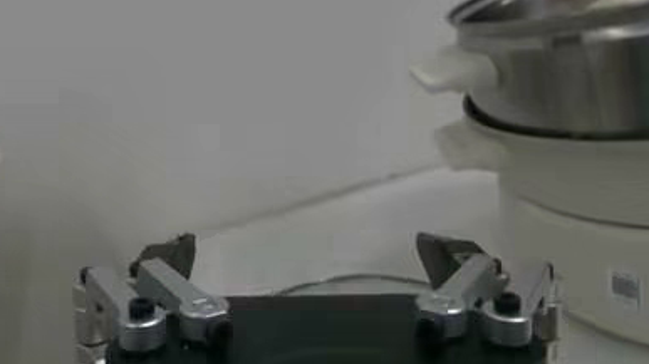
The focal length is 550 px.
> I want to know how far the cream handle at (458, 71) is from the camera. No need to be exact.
The depth is 36 cm.
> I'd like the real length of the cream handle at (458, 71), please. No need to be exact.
6 cm, roughly.
